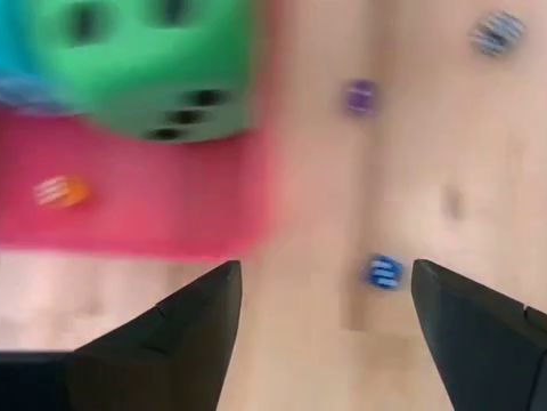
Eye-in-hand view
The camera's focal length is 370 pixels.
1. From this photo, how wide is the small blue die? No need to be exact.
around 2 centimetres
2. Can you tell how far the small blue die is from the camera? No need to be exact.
around 17 centimetres
